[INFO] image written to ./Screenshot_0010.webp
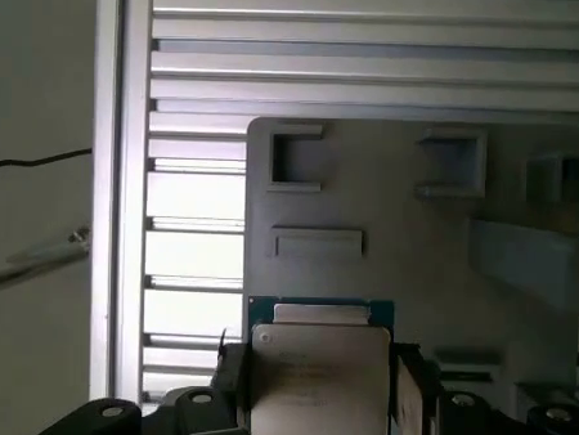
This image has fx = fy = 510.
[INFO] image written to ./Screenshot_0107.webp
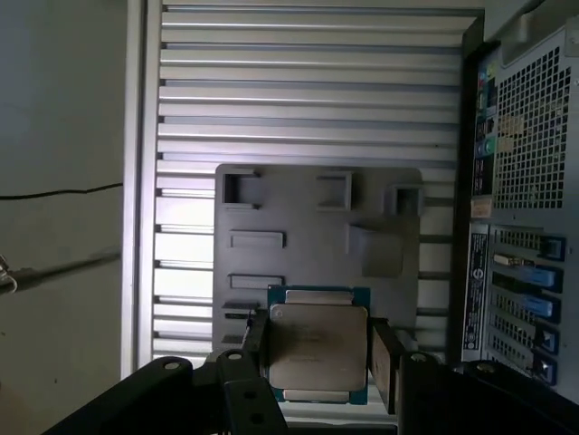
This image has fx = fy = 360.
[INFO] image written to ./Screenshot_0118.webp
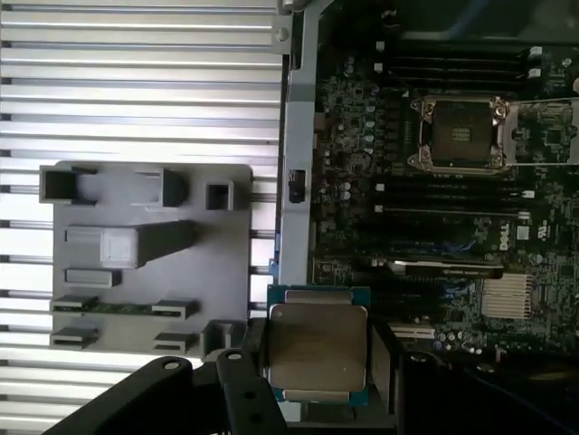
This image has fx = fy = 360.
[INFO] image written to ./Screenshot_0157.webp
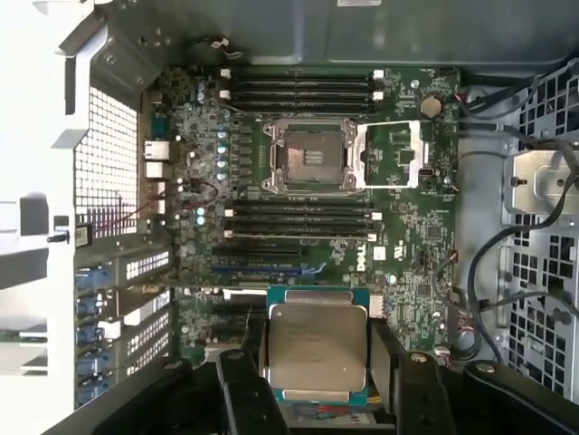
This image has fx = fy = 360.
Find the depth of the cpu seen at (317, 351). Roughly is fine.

16 centimetres

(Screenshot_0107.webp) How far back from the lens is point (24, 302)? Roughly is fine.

128 centimetres

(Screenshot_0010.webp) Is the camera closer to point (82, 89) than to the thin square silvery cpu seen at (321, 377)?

no

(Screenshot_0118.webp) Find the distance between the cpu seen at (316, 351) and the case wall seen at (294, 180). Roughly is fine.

10 centimetres

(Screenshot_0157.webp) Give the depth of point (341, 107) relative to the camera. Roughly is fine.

35 centimetres

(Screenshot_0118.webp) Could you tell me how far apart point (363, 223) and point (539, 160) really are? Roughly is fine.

19 centimetres

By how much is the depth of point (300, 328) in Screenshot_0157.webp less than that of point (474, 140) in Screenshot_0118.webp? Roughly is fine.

20 centimetres

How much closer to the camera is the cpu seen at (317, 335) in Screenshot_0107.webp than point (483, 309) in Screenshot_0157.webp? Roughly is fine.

20 centimetres

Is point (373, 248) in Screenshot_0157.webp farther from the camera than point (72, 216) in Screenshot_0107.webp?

no

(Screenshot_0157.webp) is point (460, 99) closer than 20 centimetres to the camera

no

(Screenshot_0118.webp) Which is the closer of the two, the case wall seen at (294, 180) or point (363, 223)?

the case wall seen at (294, 180)

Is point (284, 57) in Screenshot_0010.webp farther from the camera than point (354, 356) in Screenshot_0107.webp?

yes

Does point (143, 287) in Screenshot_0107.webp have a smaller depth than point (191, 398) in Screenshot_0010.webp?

no

